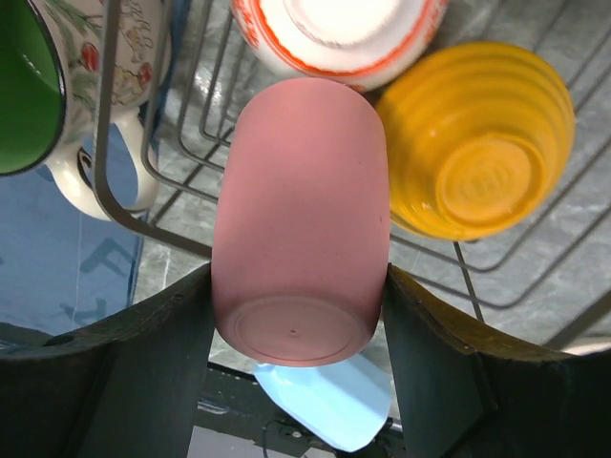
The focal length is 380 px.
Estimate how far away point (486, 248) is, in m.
0.31
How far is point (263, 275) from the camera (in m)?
0.11
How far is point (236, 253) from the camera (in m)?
0.12
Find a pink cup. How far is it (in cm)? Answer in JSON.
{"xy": [302, 226], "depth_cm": 11.8}
